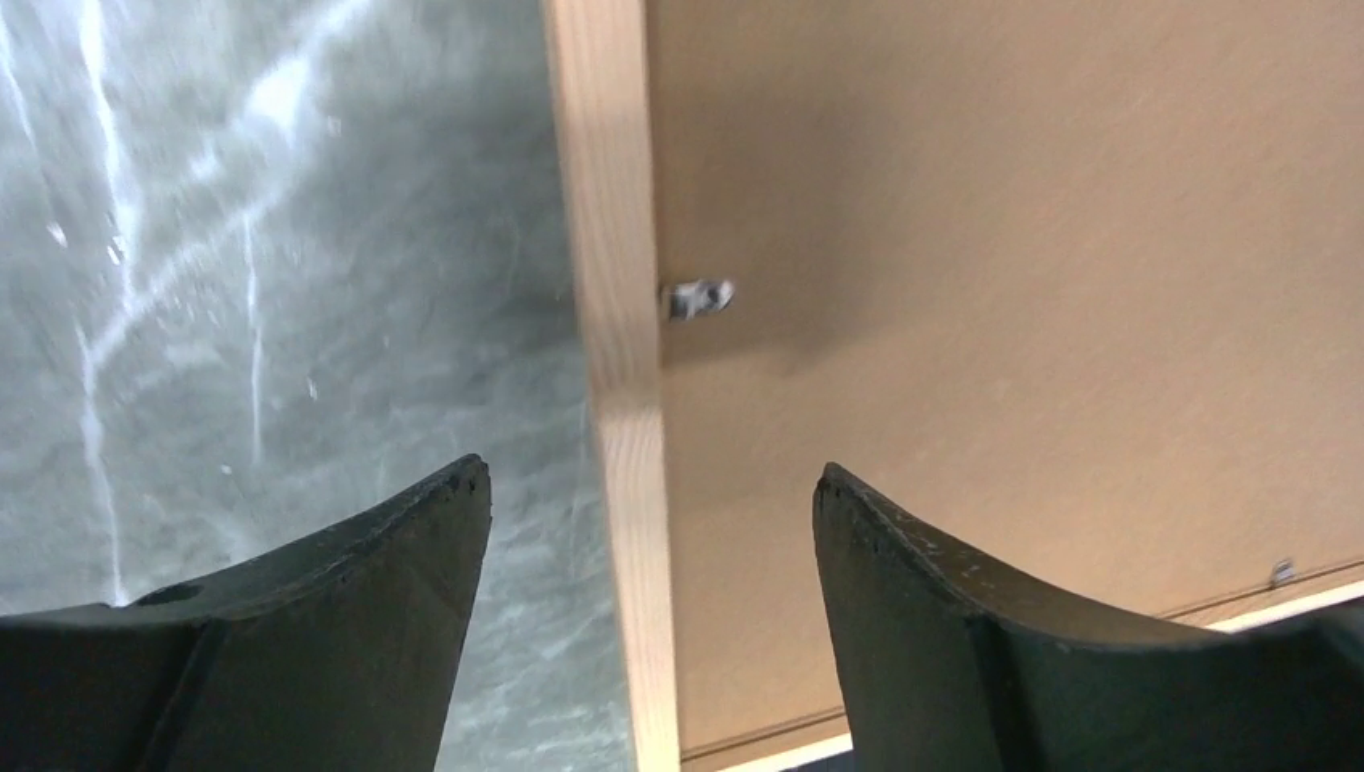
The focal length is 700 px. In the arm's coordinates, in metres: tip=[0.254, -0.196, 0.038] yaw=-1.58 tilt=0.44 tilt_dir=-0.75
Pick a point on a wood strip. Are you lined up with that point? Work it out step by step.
Wood strip: at (637, 491)
Going straight down, the gripper lands at: (635, 434)
Offset right in the image: about 0.000 m
Offset up in the image: about -0.017 m
Image right, in the arm's axes = (cos(yaw), sin(yaw)) = (cos(-1.58), sin(-1.58)) = (-0.009, -1.000)
Image up, in the arm's axes = (-sin(yaw), cos(yaw)) = (1.000, -0.009)
Move = offset right * image right + offset up * image up = 0.000 * (-0.009, -1.000) + (-0.017) * (1.000, -0.009) = (-0.017, 0.000) m
Goal = tip + move = (0.254, -0.196) + (-0.017, 0.000) = (0.237, -0.196) m
Length of the move = sqrt((-0.017)^2 + 0.000^2) = 0.017 m
Lined up (within 0.02 m)? 0.017 < 0.02, so yes
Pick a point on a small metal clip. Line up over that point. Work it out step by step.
Small metal clip: at (698, 298)
Going straight down, the gripper lands at: (635, 434)
Offset right in the image: about 0.019 m
Offset up in the image: about 0.027 m
Image right, in the arm's axes = (cos(yaw), sin(yaw)) = (cos(-1.58), sin(-1.58)) = (-0.009, -1.000)
Image up, in the arm's axes = (-sin(yaw), cos(yaw)) = (1.000, -0.009)
Move = offset right * image right + offset up * image up = 0.019 * (-0.009, -1.000) + 0.027 * (1.000, -0.009) = (0.027, -0.019) m
Goal = tip + move = (0.254, -0.196) + (0.027, -0.019) = (0.281, -0.215) m
Length of the move = sqrt(0.027^2 + (-0.019)^2) = 0.033 m
Lined up before the move (within 0.02 m)? 0.033 >= 0.02, so no
